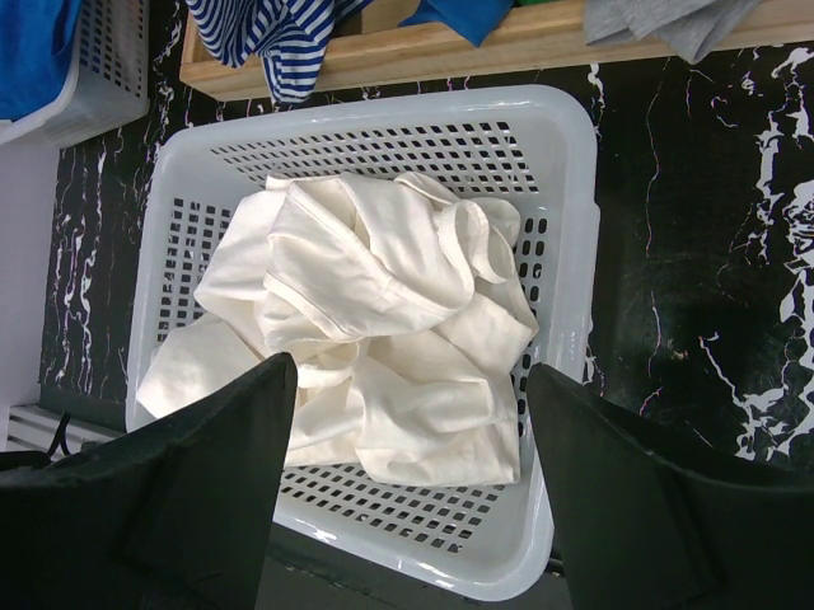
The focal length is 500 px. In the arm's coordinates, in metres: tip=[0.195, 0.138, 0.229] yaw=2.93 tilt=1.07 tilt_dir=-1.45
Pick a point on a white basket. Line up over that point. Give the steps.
White basket: pixel (518, 145)
Going straight down, the gripper lands at: (575, 368)
Error right in the picture ~ -0.009 m
Error up in the picture ~ 0.129 m
Picture right, in the arm's axes = (cos(yaw), sin(yaw)) = (cos(2.93), sin(2.93)) = (-0.978, 0.210)
Picture up, in the arm's axes = (-sin(yaw), cos(yaw)) = (-0.210, -0.978)
Move = error right * picture right + error up * picture up = -0.009 * (-0.978, 0.210) + 0.129 * (-0.210, -0.978) = (-0.018, -0.128) m
Goal = tip + move = (0.195, 0.138) + (-0.018, -0.128) = (0.177, 0.010) m
Length of the move = sqrt((-0.018)**2 + (-0.128)**2) = 0.129 m
Lined up already (within 0.02 m)? 0.129 >= 0.02, so no
